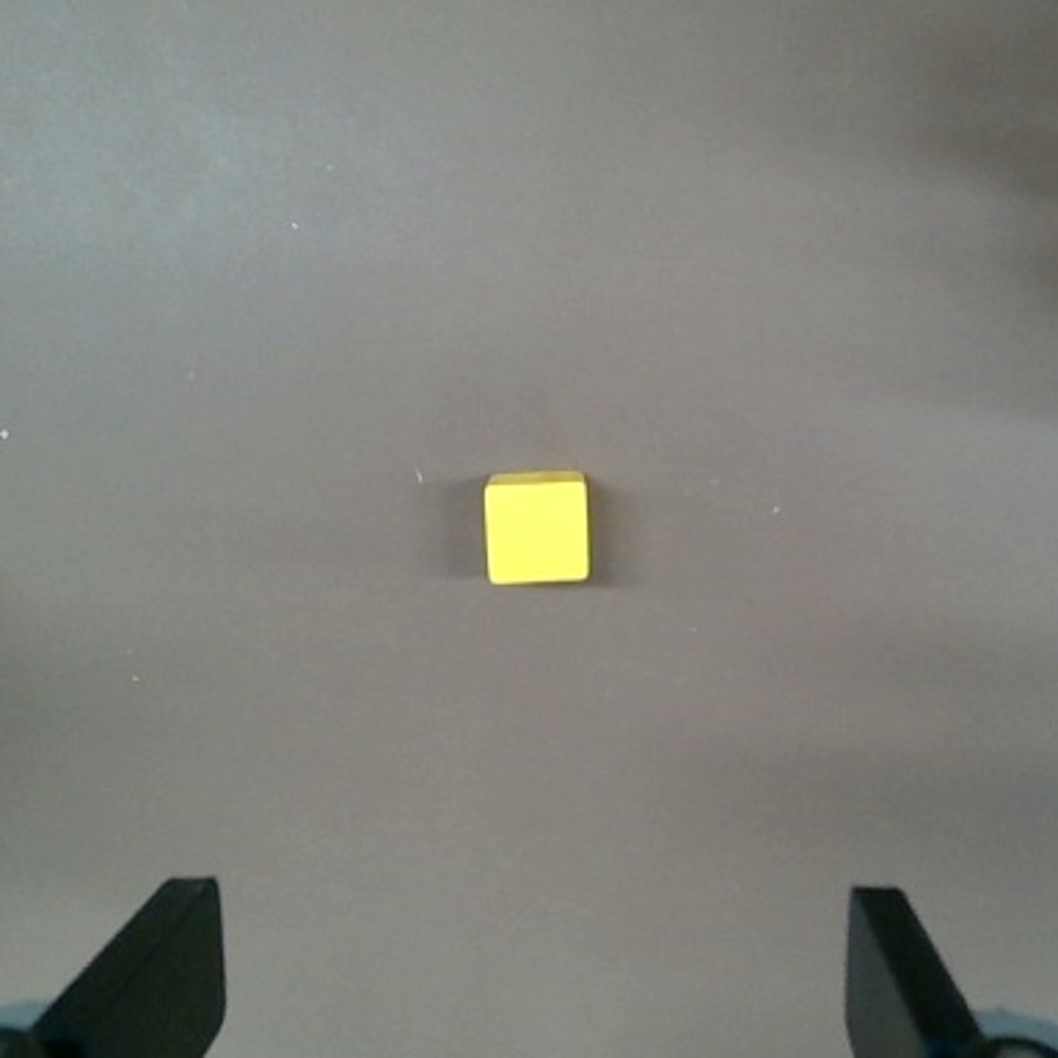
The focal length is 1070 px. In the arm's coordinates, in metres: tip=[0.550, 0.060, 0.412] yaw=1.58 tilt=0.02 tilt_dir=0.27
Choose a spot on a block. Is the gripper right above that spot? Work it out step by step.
Block: pixel (541, 530)
Spot straight below the gripper: (583, 548)
Offset right in the image ≈ -0.020 m
Offset up in the image ≈ 0.009 m
Image right, in the arm's axes = (cos(yaw), sin(yaw)) = (cos(1.58), sin(1.58)) = (-0.009, 1.000)
Image up, in the arm's axes = (-sin(yaw), cos(yaw)) = (-1.000, -0.009)
Move = offset right · image right + offset up · image up = -0.020 · (-0.009, 1.000) + 0.009 · (-1.000, -0.009) = (-0.009, -0.020) m
New position = tip + move = (0.550, 0.060) + (-0.009, -0.020) = (0.541, 0.040) m
Length of the move = √((-0.009)² + (-0.020)²) = 0.022 m
Lined up (within 0.02 m)? 0.022 ≥ 0.02, so no
